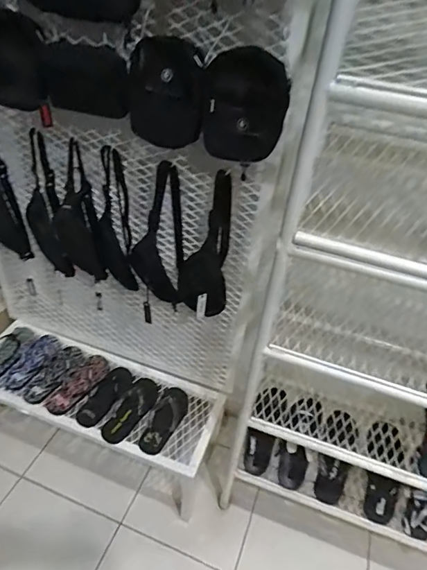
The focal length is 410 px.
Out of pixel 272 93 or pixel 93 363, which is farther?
pixel 93 363

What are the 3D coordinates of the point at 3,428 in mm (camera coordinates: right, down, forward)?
(-800, 544, 1547)

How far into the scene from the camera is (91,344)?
59.80 inches

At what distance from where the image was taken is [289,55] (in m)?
0.785

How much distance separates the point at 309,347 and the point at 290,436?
1.008ft

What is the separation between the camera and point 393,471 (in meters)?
1.039

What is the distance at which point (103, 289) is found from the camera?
135.5 centimetres

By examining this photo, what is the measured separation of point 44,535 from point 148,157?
121.7cm

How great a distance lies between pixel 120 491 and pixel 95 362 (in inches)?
18.07

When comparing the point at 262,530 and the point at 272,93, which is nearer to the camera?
the point at 272,93

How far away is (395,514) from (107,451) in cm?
97.8

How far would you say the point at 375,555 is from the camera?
4.387 ft

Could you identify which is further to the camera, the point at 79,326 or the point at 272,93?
the point at 79,326

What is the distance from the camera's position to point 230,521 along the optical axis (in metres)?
1.378

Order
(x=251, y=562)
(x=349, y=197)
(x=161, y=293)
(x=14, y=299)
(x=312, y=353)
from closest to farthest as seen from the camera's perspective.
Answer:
(x=349, y=197)
(x=312, y=353)
(x=161, y=293)
(x=251, y=562)
(x=14, y=299)

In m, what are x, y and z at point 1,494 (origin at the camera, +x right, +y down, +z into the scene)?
(-0.738, 0.728, 1.413)

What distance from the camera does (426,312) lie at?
1087 millimetres

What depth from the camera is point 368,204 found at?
0.786m

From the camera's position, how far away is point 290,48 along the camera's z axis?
0.785m

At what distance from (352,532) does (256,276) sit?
0.961 m

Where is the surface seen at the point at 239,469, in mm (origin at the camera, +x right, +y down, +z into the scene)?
(83, 588, 1295)

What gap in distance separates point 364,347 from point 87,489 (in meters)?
1.094

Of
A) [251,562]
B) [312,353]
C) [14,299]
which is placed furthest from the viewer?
[14,299]
